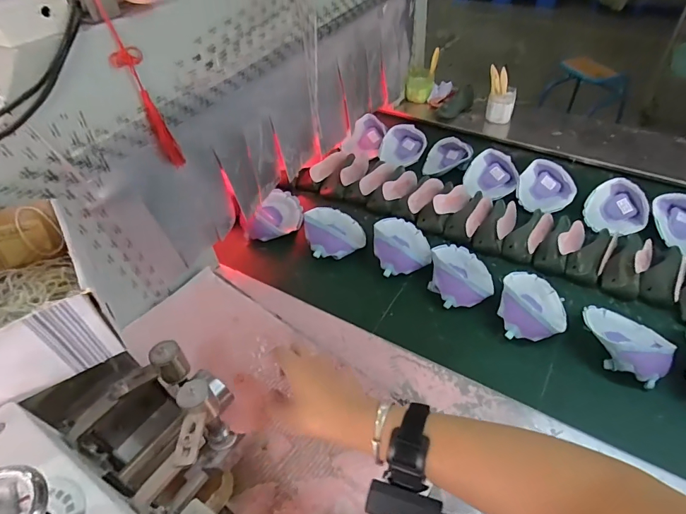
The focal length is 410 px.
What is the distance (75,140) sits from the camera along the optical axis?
58.5 cm

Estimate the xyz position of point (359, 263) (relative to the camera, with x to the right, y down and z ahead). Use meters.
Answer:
(0.040, 0.013, 0.902)

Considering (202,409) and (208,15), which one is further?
(208,15)

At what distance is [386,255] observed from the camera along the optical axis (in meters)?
0.839

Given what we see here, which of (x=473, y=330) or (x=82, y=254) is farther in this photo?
(x=473, y=330)

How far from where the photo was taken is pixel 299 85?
914mm

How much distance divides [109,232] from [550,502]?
2.216ft

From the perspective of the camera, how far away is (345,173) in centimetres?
105.0

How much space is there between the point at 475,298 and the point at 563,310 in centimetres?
18.0

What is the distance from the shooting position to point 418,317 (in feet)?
2.551

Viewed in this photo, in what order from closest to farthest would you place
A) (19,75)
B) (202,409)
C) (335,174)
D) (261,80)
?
1. (202,409)
2. (19,75)
3. (261,80)
4. (335,174)

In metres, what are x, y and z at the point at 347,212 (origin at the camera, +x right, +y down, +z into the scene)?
(0.015, -0.112, 1.032)

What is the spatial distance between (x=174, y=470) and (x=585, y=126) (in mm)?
1391

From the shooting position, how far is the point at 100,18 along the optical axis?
56.2 cm

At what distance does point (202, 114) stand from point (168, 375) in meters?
0.461

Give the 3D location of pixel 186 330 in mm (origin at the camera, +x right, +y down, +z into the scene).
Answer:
(-272, 130, 750)

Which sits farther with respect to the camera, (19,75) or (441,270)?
(441,270)

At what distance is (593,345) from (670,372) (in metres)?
0.124

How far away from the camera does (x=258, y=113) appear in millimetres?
852

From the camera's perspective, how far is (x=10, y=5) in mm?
503

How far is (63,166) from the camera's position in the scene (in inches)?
22.95

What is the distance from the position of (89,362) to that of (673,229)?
1175mm

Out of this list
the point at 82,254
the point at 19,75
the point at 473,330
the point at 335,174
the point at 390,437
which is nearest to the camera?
the point at 390,437
